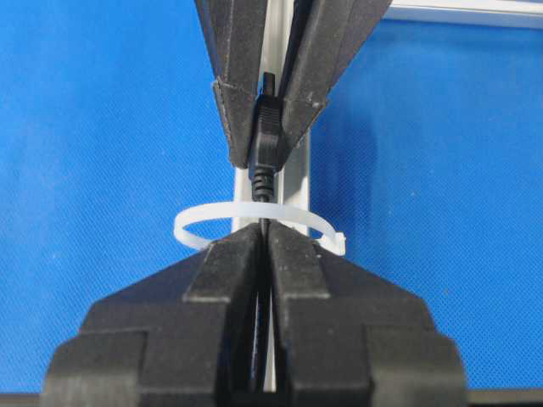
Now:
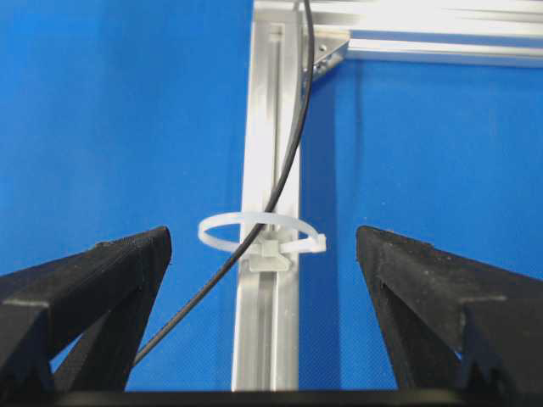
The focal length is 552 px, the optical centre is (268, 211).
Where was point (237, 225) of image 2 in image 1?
[228, 220]
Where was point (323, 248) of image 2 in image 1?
[342, 252]
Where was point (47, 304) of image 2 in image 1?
on the gripper
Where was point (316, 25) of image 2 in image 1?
out of view
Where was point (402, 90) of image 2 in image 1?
[434, 54]
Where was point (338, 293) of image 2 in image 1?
hidden
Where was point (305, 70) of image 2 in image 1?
hidden
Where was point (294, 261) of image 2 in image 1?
hidden
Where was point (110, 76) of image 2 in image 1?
[75, 34]
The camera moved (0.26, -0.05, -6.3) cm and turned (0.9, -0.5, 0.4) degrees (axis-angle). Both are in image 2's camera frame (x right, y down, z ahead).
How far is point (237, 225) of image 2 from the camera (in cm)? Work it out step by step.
Same point in image 1: (228, 220)
Lens distortion: small
With the camera's turn undone = (228, 220) rotated by (-0.9, 0.5, -0.4) degrees = (233, 229)
Parallax in x = 233 − 237 = -4 px, too small to triangulate
Estimated depth ≈ 30.1 cm
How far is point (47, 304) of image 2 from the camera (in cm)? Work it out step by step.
Same point in image 1: it moves with the camera, so can't triangulate
Estimated depth ≈ 9.5 cm
